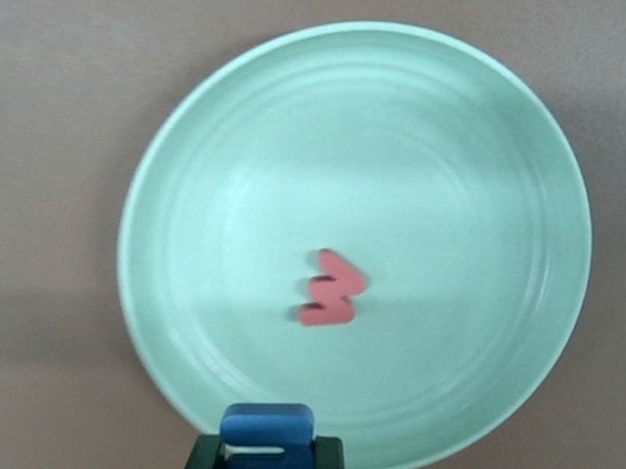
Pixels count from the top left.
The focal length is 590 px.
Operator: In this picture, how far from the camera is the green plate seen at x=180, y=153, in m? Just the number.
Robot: 0.241
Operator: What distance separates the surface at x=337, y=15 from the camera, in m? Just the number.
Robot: 0.251
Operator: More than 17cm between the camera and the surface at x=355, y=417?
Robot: Yes
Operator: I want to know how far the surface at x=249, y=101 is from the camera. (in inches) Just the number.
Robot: 9.6
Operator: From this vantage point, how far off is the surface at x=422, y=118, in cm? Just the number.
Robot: 25.6
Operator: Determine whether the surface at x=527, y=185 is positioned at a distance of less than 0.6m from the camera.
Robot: Yes
